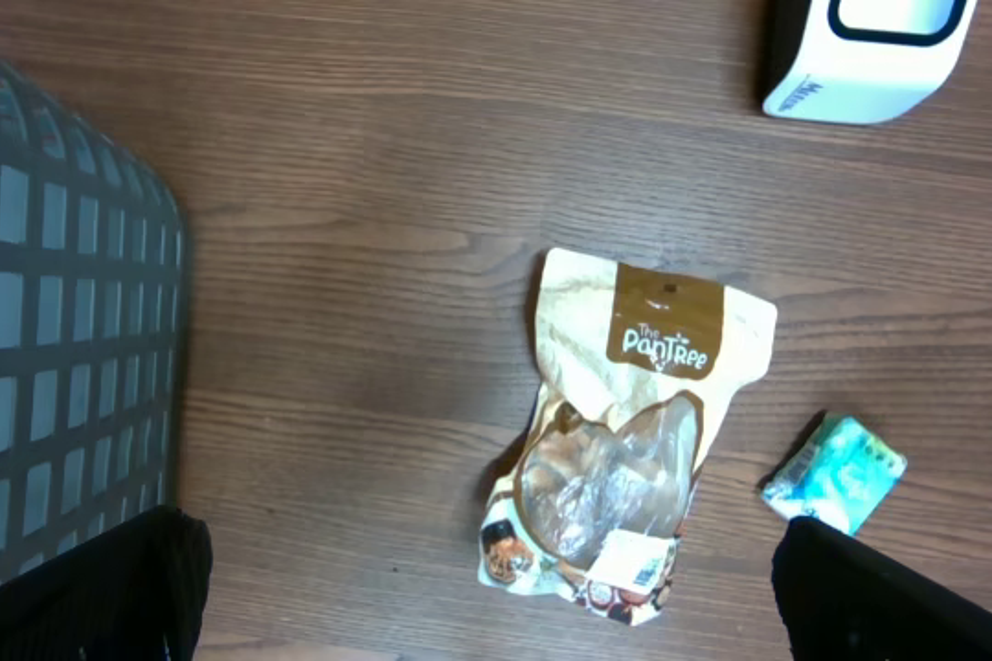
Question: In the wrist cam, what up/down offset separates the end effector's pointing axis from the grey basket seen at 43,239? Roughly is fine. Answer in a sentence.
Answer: In the gripper frame, the vertical correction needed to align with the grey basket seen at 43,239 is 5 mm up.

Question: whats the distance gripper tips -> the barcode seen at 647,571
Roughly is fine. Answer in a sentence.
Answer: From the end effector fingertips to the barcode seen at 647,571 it is 318 mm.

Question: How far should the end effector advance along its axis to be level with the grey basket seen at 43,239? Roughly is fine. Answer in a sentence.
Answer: To be level with the grey basket seen at 43,239, the gripper must still advance 145 mm.

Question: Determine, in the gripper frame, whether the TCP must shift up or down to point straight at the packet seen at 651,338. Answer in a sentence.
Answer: To aim directly at the packet seen at 651,338, the end effector must shift, in its own frame, down.

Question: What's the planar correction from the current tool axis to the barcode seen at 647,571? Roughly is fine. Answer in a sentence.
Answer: Aligning the claw with the barcode seen at 647,571 in the gripper frame takes 102 mm right and 227 mm down.

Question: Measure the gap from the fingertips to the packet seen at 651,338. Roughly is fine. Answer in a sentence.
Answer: The Euclidean distance from the gripper fingertips to the packet seen at 651,338 is 277 mm.

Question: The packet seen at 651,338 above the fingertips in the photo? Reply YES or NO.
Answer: YES.

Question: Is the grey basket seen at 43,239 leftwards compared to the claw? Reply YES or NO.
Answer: YES

